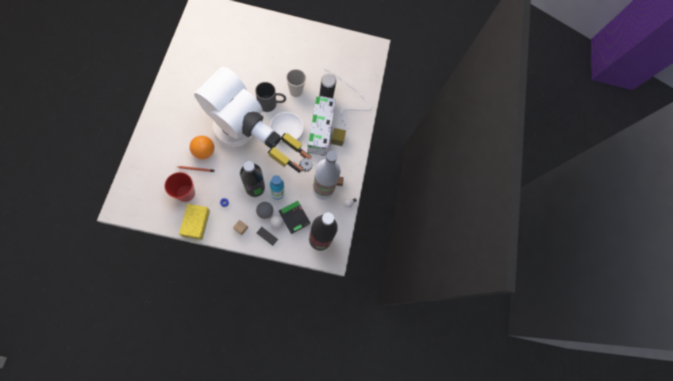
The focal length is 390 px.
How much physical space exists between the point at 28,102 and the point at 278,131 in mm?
1783

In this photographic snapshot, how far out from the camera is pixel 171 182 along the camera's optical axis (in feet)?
4.082

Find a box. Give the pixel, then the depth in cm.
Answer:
(294, 217), 128.7 cm

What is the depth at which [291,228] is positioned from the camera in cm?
127.4

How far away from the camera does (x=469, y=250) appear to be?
1.100m

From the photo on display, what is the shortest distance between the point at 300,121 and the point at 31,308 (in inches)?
66.00

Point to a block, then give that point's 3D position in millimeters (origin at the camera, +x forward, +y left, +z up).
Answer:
(338, 136), at (1373, -7, 188)

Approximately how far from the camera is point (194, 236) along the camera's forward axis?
1223mm

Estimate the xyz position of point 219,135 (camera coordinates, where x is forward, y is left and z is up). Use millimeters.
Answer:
(1337, 400, 189)

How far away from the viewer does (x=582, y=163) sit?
6.002 feet

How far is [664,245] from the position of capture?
4.311 feet

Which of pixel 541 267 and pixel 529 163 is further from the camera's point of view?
pixel 529 163

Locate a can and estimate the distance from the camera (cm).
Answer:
(328, 86), 132.9 cm

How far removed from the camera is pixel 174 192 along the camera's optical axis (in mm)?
1269

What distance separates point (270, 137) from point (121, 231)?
1.351 m

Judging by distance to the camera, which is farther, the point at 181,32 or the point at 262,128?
the point at 181,32

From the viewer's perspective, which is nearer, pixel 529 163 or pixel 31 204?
pixel 31 204

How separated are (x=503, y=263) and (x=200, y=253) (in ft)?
5.348

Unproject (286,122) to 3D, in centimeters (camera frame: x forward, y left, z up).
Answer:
(141.3, 17.9, 24.5)

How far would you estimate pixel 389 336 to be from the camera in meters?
2.057
